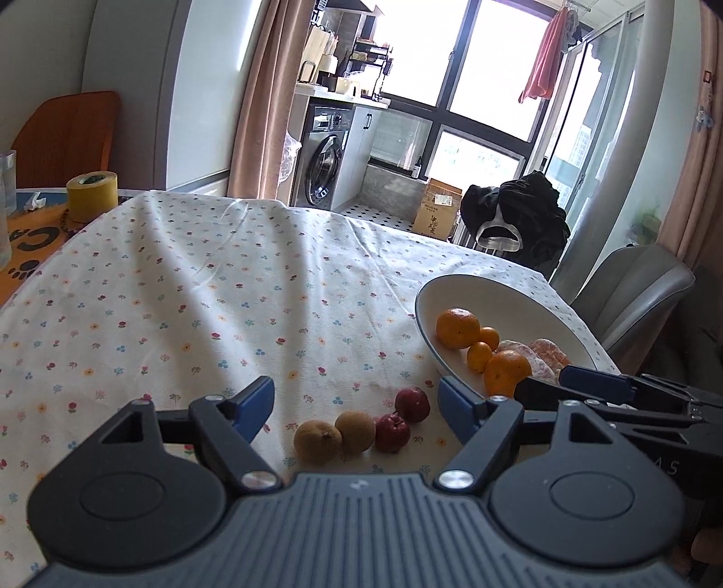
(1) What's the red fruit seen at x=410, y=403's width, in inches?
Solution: Around 0.9 inches across.
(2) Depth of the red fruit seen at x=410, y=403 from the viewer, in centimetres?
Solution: 22.0 centimetres or so.
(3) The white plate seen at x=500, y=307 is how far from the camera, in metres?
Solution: Somewhere near 0.357 metres.
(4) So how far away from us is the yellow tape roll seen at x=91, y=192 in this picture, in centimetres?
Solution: 31.7 centimetres or so.
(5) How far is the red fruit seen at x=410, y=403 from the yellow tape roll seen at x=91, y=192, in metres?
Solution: Around 0.447 metres.
